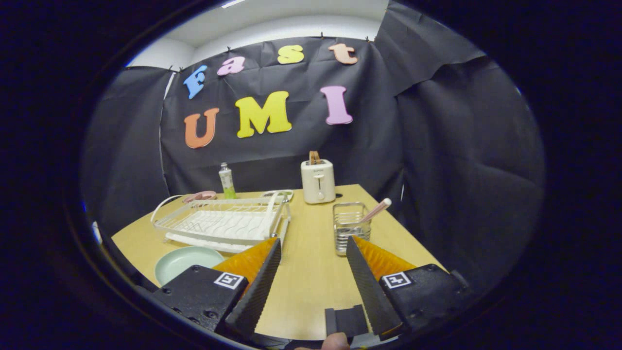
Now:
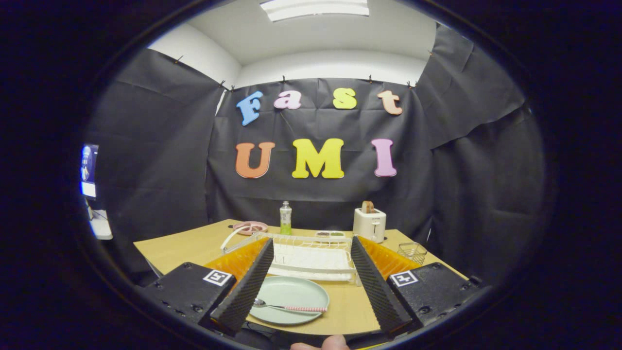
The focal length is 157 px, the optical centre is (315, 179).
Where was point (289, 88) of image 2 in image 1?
[233, 55]
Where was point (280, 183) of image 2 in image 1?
[227, 146]
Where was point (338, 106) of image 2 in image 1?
[283, 61]
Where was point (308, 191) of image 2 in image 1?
[255, 149]
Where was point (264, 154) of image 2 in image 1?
[209, 121]
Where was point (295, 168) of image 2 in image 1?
[240, 128]
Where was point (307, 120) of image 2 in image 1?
[250, 80]
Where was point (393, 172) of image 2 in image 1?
[348, 119]
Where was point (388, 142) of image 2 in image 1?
[341, 89]
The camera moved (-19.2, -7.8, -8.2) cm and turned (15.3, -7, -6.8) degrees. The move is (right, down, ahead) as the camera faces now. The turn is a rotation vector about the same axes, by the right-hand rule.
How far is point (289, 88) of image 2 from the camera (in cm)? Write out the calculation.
In image 1: (233, 55)
Lens distortion: too large to triangulate
Depth by eye ≈ 108.2 cm
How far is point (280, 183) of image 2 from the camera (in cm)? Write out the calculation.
In image 1: (227, 146)
Lens distortion: too large to triangulate
Depth by eye ≈ 100.0 cm
